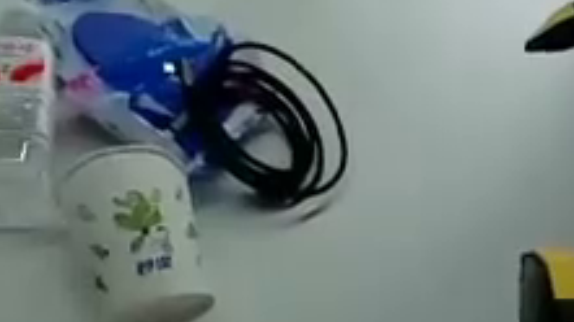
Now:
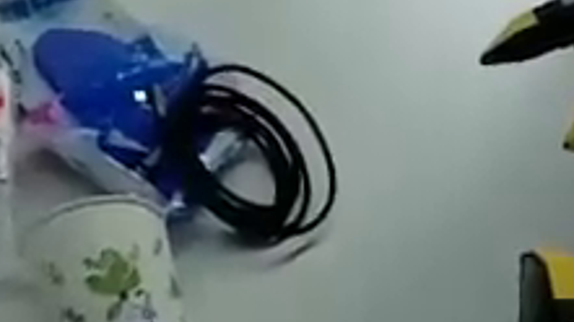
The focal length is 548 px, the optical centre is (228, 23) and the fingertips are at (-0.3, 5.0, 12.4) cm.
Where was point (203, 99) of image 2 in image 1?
[227, 74]
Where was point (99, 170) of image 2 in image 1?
[130, 129]
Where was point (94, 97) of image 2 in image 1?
[127, 70]
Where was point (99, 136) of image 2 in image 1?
[131, 98]
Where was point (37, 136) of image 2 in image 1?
[75, 101]
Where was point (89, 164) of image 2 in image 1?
[121, 126]
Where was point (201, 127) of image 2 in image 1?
[224, 100]
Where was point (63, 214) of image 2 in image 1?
[95, 160]
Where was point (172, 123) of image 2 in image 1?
[198, 92]
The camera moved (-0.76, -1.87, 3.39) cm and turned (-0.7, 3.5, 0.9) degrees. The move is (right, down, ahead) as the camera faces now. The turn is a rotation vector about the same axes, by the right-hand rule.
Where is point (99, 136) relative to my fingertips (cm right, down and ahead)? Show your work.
Match in image 1: (131, 98)
Lens distortion: small
Corrected for the turn = (131, 98) rotated by (0.7, -3.5, -0.9) degrees = (97, 94)
Shift in y = 94 - 136 = -42 px
Pixels from centre = 94 - 23 = 71 px
Depth = (focal length * move down - pixels from centre * move ahead) / shift = (548 * (-1.87) - 71 * 3.39) / (-42) = (-1024.76 - 240.69) / (-42) = -1265.45 / (-42) = 30.1 cm
Right of the camera ≈ -7.3 cm
Down from the camera ≈ 6.4 cm
From the fingertips = (right, down, depth) - fingertips = (-7.3, 6.4, 30.1) - (-0.3, 5.0, 12.4) = (-7.0, 1.4, 17.7) cm
Between the fingers? no
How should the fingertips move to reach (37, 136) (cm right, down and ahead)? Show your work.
Match in image 1: (75, 101)
Lens distortion: too large to triangulate
Estimated depth ≈ 29.8 cm
Right of the camera ≈ -11.0 cm
Down from the camera ≈ 6.5 cm
From the fingertips = (right, down, depth) - fingertips = (-11.0, 6.5, 29.8) - (-0.3, 5.0, 12.4) = (-10.7, 1.5, 17.4) cm
Between the fingers? no
